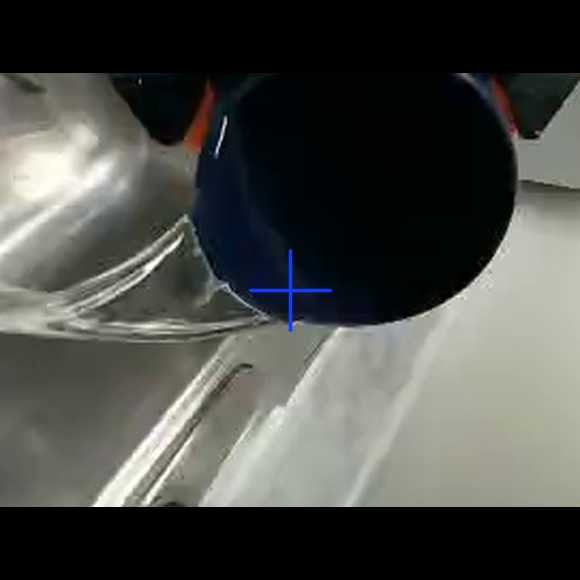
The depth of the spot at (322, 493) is 16.4 inches.
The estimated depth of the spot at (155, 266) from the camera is 16.7 inches.
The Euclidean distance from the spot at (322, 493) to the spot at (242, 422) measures 3.4 inches.
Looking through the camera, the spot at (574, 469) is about 15.7 inches away.
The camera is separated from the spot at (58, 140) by 17.3 inches.
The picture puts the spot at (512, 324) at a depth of 19.7 inches.
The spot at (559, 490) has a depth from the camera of 15.4 inches.
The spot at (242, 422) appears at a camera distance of 16.1 inches.
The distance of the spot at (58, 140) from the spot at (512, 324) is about 17.7 inches.
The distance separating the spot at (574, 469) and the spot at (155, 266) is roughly 14.7 inches.
